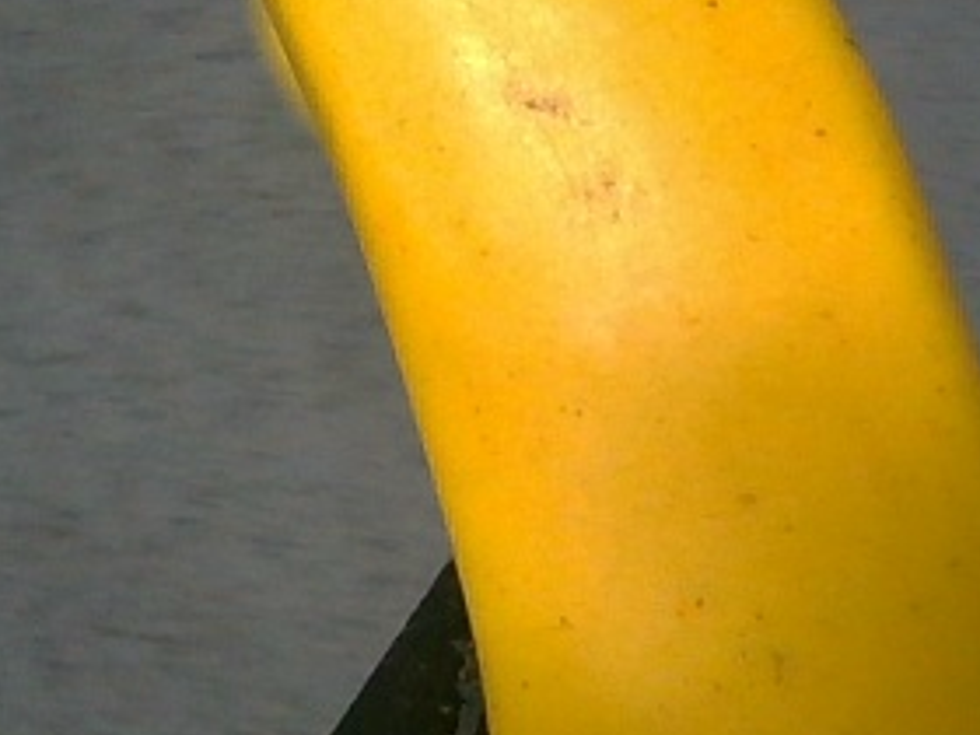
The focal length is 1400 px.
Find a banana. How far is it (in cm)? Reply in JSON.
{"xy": [785, 726], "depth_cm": 6.6}
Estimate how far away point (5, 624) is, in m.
0.235
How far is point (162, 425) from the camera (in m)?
0.257
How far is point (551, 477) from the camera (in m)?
0.071
